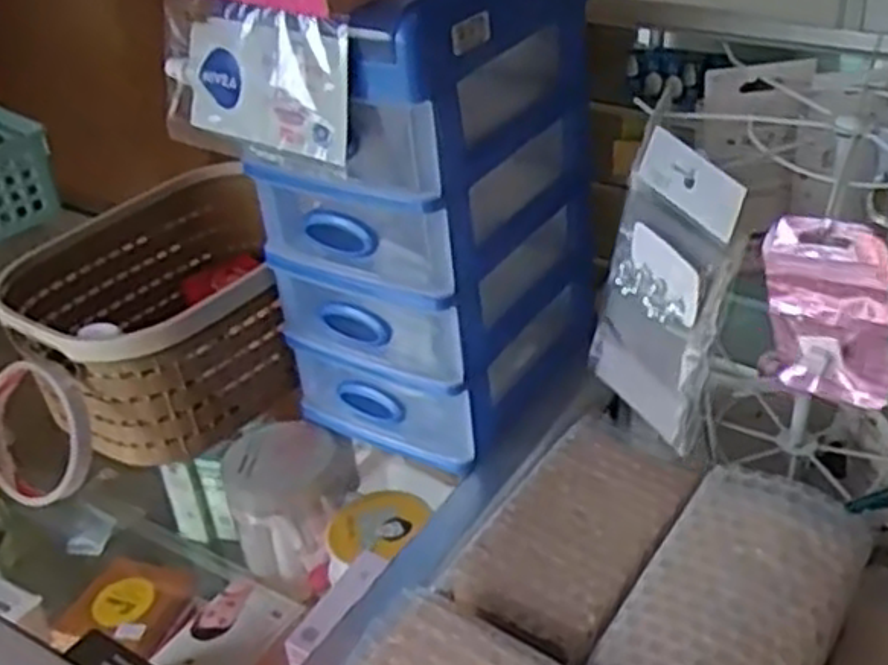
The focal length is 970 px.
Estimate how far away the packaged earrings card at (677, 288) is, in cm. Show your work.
Edge pixels: (654, 125), (683, 454)
Physical size ~ 17.4 cm
Size in the image = sqrt((683 - 654)**2 + (454 - 125)**2) = 330 px
Distance from the camera = focal length * physical size / size in the image = 970 * 17.4 / 330 = 51.1 cm
